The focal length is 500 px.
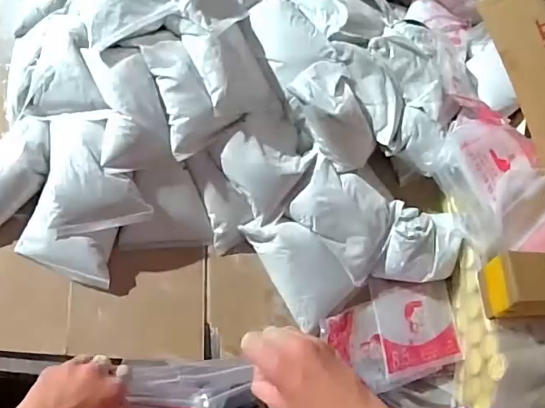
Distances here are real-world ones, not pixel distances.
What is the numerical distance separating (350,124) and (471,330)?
478 millimetres

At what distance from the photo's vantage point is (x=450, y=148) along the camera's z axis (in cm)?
95.3

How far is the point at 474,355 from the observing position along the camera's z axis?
0.934 metres

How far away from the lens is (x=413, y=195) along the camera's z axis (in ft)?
3.439

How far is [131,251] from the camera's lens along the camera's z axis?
824mm

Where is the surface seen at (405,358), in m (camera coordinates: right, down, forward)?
(0.272, 0.297, 0.940)

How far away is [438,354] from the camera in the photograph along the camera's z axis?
3.136 ft

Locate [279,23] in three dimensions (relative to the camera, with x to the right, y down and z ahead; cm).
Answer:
(2.3, -35.4, 94.6)

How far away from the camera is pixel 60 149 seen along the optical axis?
30.16 inches

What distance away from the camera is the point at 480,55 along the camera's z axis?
123.4 cm

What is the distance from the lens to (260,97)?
904 mm

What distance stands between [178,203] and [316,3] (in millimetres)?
526

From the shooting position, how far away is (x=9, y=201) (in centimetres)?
75.5

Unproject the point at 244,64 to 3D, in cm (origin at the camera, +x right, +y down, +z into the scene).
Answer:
(-4.6, -25.6, 89.7)
